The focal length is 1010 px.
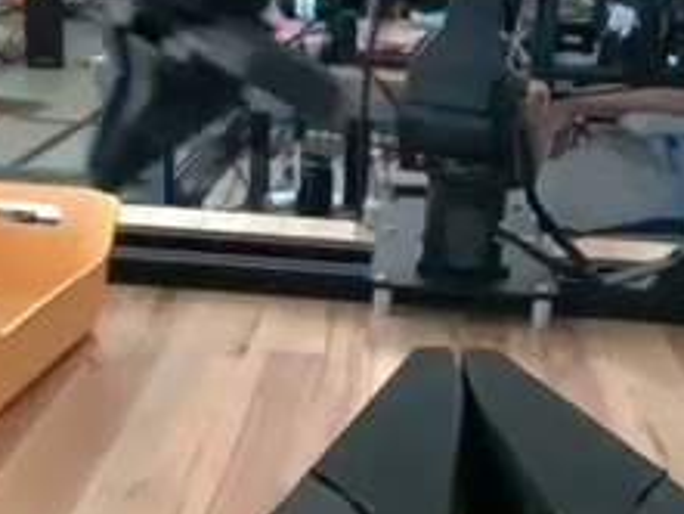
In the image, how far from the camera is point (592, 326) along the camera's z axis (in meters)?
0.663

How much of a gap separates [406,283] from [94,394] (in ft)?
0.737

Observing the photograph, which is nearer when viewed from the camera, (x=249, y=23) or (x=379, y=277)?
(x=249, y=23)

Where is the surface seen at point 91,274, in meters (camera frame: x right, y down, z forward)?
(-0.144, 0.009, 0.585)

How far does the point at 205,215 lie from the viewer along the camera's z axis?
32.45 inches

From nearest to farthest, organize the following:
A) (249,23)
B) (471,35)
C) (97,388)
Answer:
(249,23)
(97,388)
(471,35)

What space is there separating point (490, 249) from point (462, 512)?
0.603m

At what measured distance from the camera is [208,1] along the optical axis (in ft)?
1.398

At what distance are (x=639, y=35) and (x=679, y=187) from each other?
29.1cm

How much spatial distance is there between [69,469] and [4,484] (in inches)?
1.18

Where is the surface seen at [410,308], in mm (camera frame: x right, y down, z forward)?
(47, 34, 680)

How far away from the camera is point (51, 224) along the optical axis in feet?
2.087

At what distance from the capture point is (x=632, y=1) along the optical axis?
1.823 metres

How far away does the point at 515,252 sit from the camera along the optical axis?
0.710 meters

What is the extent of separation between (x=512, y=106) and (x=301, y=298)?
0.192 metres

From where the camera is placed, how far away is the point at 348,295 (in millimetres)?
690

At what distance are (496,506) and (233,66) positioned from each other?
37.6 cm

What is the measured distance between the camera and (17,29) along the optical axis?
5.504 metres

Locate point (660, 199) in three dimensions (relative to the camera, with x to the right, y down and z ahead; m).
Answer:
(0.573, -0.104, 1.778)

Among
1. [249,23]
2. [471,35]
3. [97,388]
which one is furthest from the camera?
[471,35]

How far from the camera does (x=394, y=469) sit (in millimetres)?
76

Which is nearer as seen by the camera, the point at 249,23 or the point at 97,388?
the point at 249,23
